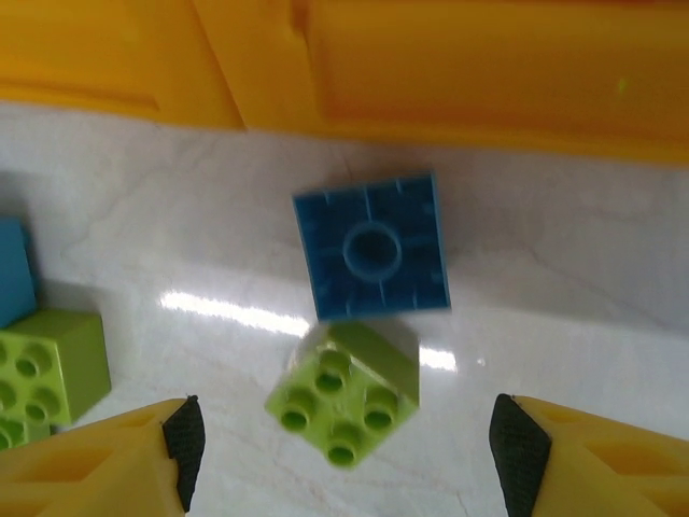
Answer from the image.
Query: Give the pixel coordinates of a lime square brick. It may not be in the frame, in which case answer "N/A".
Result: (342, 395)
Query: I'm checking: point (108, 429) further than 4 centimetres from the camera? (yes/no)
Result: Yes
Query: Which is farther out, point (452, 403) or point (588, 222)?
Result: Point (452, 403)
